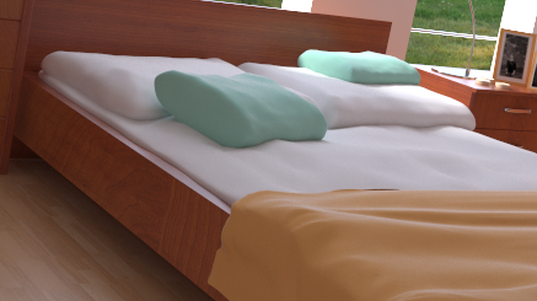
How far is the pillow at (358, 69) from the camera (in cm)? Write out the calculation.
Opposite edges: (297, 65), (416, 69)
Actual size ≈ 39.8 cm
Size in pixels = √((416 - 297)² + (69 - 65)²) = 119 px
Focal length ≈ 1090 px
Distance from the camera = focal length · actual size / size in pixels = 1090 · 39.8 / 119 = 364.6 cm
